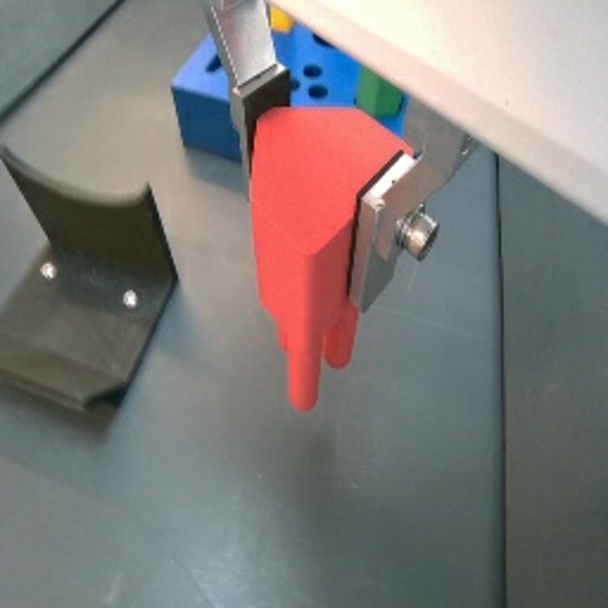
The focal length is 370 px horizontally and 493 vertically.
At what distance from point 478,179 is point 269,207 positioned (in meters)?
0.304

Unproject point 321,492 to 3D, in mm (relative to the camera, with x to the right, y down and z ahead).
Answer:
(15, 87, 226)

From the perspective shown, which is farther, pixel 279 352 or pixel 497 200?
pixel 497 200

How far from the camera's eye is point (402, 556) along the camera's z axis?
0.690 feet

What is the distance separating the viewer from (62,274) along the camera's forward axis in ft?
0.972

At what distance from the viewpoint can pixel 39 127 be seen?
0.399 m

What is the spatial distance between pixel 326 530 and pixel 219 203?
0.749ft

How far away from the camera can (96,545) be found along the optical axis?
0.215 metres

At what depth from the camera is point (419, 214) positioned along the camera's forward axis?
0.371 ft

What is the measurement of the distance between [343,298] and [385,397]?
0.126m

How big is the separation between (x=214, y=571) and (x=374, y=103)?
28.0 cm

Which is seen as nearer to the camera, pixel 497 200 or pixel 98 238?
pixel 98 238

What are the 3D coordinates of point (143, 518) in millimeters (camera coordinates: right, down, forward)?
(-92, 97, 221)

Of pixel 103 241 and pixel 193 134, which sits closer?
pixel 103 241

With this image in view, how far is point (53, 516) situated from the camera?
0.727 feet

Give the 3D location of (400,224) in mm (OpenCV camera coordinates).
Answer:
(32, -19, 115)

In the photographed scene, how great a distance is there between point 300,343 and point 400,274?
17.8cm

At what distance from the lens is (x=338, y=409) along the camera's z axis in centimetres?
25.0

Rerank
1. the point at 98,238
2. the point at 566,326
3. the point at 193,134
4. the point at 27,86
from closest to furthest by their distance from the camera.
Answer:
the point at 566,326 → the point at 98,238 → the point at 193,134 → the point at 27,86

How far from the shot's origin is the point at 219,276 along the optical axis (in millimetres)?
303

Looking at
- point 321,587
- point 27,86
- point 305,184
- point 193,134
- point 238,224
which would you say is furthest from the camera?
point 27,86

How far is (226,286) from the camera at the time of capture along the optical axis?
0.298 meters

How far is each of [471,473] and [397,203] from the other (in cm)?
17.6
